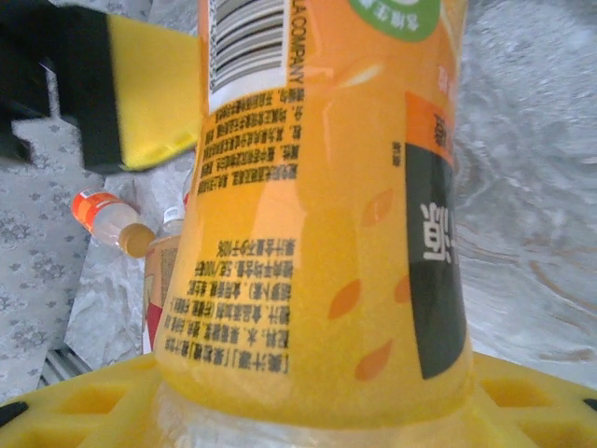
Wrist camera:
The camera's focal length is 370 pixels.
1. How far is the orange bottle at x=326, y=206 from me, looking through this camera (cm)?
6.1 centimetres
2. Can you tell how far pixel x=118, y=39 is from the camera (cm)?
13.7 centimetres
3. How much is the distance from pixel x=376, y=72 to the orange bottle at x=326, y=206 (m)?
0.027 metres
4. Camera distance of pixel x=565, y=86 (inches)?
8.2 inches
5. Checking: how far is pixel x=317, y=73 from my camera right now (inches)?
2.6 inches
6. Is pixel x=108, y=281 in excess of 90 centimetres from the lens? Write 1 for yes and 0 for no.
0
